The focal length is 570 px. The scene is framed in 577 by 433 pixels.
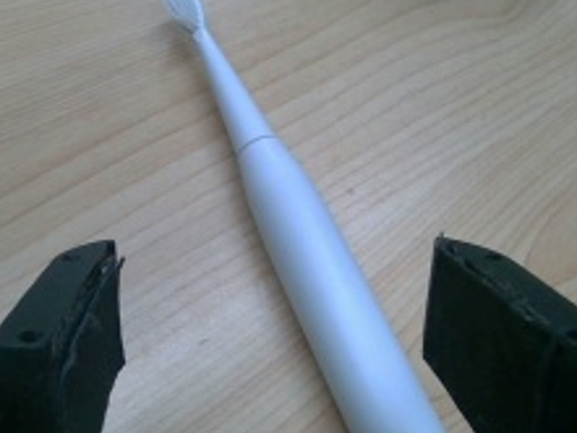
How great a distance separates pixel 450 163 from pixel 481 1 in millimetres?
94

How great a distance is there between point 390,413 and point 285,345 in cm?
4.0

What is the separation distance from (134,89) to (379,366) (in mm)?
140

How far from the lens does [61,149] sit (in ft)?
0.671

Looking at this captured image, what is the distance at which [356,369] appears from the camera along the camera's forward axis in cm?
17.1

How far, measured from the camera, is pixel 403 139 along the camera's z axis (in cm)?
23.7

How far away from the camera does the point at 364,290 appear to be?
0.602 ft

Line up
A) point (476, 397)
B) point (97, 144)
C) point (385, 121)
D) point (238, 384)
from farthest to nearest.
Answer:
point (385, 121)
point (97, 144)
point (238, 384)
point (476, 397)

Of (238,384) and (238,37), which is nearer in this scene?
(238,384)

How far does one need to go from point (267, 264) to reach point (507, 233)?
94 mm

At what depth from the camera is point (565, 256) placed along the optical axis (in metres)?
0.226

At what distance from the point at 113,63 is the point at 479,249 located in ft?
0.582

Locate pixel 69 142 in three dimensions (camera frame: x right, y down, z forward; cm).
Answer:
(-8.3, -2.8, 20.7)

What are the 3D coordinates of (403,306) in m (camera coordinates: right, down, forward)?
(0.040, 0.032, 0.204)

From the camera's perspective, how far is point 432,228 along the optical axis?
0.221 m

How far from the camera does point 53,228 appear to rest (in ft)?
0.626

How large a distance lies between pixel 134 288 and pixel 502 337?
13.2cm

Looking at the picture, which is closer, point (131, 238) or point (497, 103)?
point (131, 238)

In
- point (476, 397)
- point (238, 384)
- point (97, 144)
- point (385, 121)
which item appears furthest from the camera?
point (385, 121)

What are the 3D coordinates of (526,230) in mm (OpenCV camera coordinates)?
(89, 6, 228)

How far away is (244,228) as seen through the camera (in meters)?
0.206

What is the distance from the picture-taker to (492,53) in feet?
0.877
